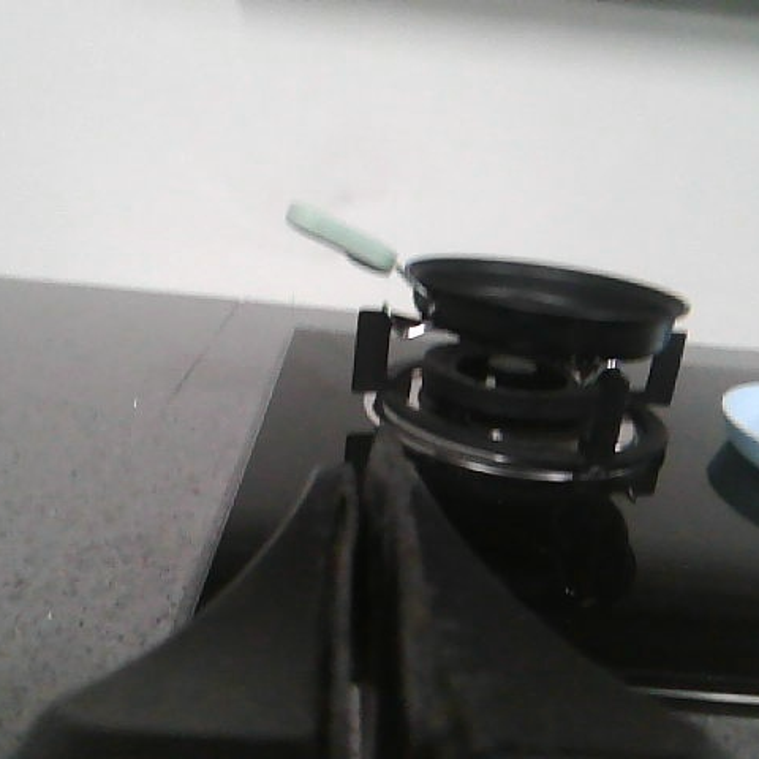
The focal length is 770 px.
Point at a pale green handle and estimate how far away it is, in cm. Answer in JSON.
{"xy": [373, 253], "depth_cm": 41.7}
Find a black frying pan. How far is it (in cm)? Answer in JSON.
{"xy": [581, 328], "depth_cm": 38.6}
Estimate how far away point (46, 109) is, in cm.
68.4
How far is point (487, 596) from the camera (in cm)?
7.5
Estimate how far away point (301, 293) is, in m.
0.740
